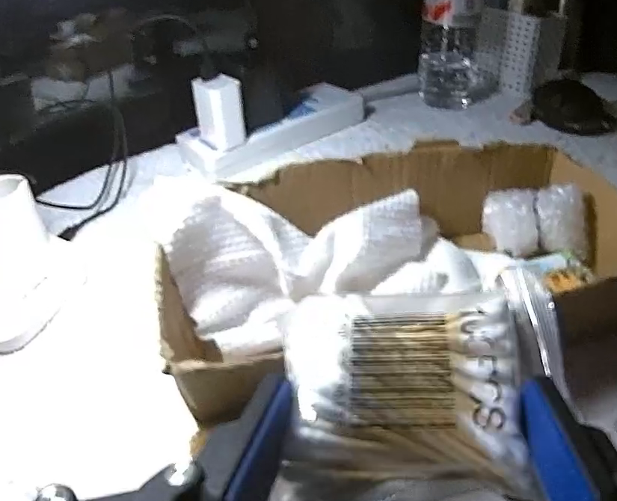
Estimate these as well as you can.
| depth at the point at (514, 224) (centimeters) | 26.2 |
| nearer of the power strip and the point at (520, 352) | point at (520, 352) |
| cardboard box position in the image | (611, 251) |
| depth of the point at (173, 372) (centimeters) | 16.3 |
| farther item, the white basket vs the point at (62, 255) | white basket |
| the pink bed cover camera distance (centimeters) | not in the image |
